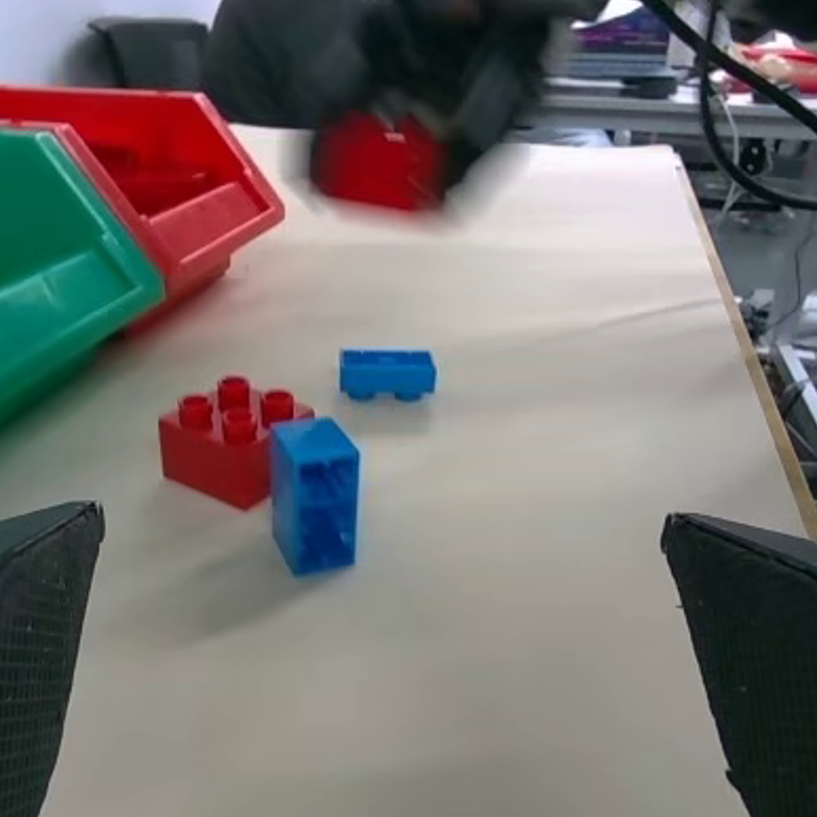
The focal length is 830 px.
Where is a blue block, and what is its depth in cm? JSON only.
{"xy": [315, 459], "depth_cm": 19.7}
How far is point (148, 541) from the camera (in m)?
0.23
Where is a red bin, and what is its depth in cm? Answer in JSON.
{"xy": [161, 155], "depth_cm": 41.6}
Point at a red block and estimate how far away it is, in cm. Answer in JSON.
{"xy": [216, 433], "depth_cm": 24.2}
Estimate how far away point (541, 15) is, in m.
0.25
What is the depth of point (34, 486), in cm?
24.7
